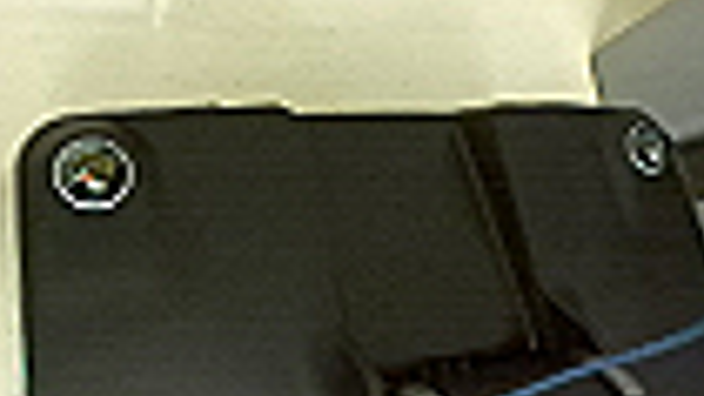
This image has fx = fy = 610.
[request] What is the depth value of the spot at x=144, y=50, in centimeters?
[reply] 76.1 cm
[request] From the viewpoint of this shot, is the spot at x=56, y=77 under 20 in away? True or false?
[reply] false
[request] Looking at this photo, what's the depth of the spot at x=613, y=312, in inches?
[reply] 22.1 in
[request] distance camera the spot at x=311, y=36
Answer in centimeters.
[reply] 86.1 cm
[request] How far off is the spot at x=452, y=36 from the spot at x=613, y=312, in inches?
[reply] 21.2 in
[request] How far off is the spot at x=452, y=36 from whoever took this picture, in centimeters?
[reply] 95.7 cm
